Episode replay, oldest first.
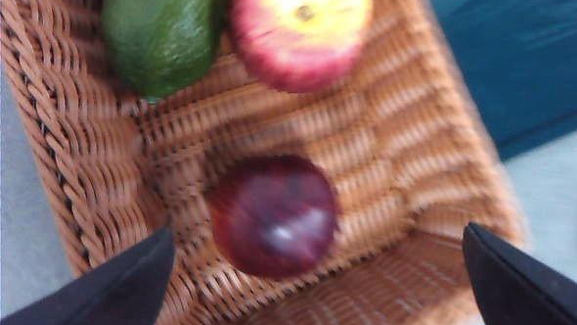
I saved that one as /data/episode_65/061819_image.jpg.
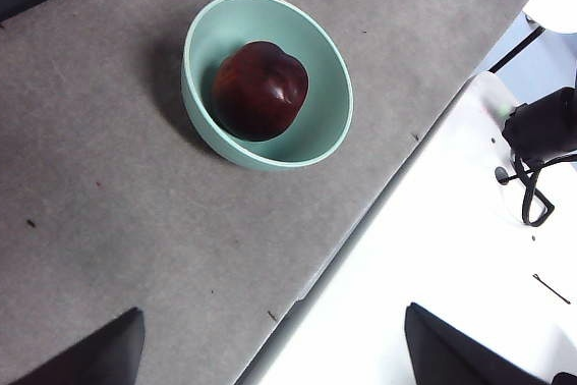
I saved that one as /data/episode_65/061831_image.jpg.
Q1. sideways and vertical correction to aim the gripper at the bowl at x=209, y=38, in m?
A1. 0.046 metres left; 0.069 metres up

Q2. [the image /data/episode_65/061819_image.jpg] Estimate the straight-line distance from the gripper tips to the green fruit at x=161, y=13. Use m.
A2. 0.140 metres

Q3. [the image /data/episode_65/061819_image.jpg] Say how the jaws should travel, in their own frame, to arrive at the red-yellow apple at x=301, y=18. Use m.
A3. 0.010 metres left; 0.048 metres up; 0.109 metres forward

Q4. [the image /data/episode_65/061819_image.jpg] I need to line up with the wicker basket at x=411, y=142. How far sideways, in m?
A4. 0.051 metres right

